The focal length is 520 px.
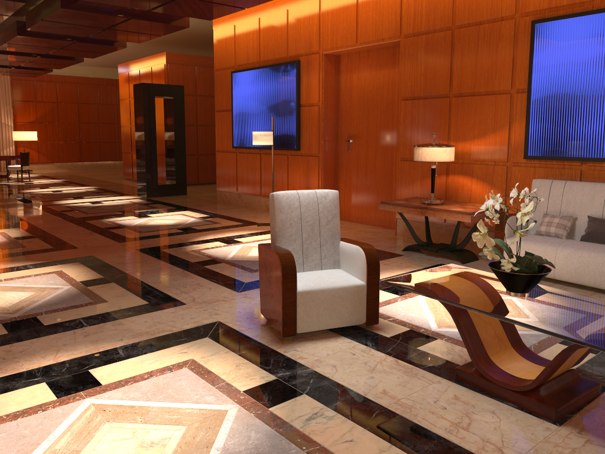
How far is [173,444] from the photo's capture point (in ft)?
7.73

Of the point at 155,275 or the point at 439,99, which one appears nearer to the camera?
the point at 155,275

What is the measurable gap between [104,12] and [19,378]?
6.91m

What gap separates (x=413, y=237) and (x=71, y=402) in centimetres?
432

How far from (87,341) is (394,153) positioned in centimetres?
522

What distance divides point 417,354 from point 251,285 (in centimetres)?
197

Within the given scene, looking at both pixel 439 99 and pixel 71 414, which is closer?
pixel 71 414

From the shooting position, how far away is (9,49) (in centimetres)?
1183

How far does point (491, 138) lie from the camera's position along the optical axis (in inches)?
237

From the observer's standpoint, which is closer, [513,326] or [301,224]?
[513,326]

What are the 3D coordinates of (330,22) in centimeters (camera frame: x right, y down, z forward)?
(42, -276, 787)

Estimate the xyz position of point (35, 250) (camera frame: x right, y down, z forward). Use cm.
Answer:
(-322, 53, 632)

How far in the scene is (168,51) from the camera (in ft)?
57.8

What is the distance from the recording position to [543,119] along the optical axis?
550cm

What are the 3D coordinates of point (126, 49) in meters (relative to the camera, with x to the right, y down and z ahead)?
(-5.81, -5.16, 17.25)

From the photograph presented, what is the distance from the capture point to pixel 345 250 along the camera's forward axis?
3.93 metres

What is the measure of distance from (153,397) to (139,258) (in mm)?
3352

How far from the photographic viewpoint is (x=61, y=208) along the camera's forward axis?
9.85m

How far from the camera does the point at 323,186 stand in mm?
8393

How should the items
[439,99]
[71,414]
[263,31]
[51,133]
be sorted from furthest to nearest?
[51,133] > [263,31] > [439,99] > [71,414]

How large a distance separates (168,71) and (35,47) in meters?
3.21

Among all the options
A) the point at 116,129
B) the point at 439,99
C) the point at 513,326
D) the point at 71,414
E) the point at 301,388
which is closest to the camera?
the point at 71,414

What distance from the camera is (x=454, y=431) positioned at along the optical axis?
2.47 meters
